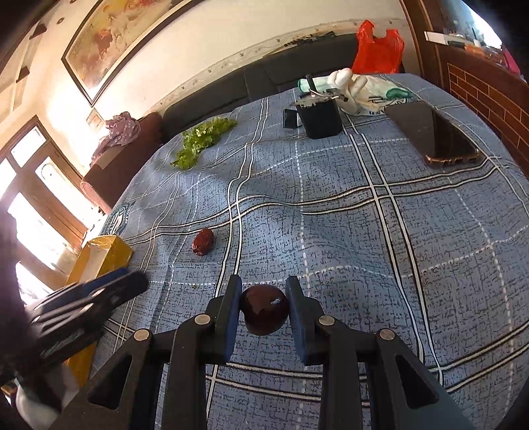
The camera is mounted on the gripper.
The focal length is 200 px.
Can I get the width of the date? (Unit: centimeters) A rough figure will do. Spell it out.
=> two centimetres
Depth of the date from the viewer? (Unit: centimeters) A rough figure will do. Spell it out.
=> twenty-one centimetres
